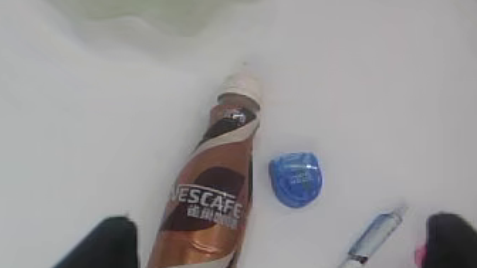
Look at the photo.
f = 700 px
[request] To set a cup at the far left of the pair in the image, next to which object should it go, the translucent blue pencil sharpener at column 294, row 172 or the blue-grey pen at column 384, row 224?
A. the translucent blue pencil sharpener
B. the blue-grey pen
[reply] A
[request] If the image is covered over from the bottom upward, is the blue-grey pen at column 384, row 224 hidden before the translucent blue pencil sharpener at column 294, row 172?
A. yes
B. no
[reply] A
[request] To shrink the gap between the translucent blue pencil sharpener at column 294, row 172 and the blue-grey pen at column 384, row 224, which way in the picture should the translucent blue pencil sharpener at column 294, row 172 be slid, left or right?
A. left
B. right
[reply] B
